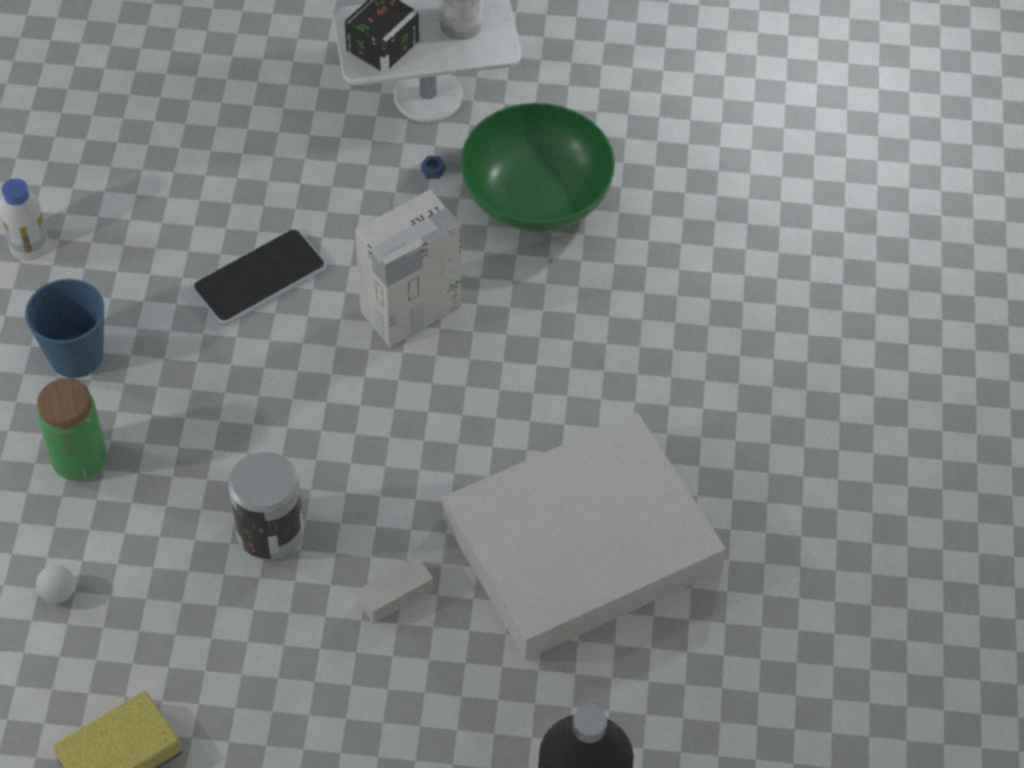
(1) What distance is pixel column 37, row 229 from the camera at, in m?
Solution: About 2.66 m
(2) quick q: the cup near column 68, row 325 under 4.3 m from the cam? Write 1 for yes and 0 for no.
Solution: 1
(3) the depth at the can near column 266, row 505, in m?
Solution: About 2.38 m
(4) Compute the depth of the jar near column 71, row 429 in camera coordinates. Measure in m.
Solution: About 2.44 m
